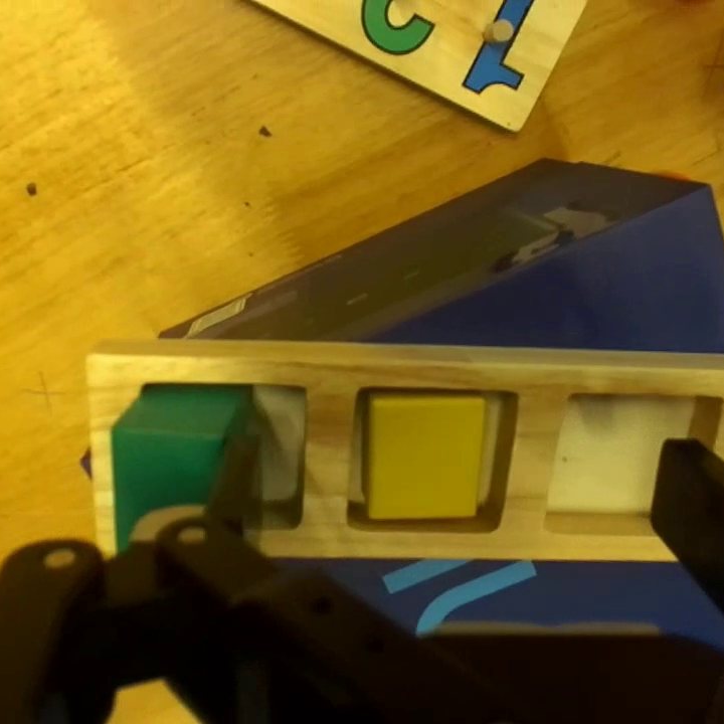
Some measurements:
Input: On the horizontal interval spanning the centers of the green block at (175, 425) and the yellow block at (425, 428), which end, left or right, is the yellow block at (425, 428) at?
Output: right
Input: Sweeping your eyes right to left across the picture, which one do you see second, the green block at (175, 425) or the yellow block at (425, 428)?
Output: the green block
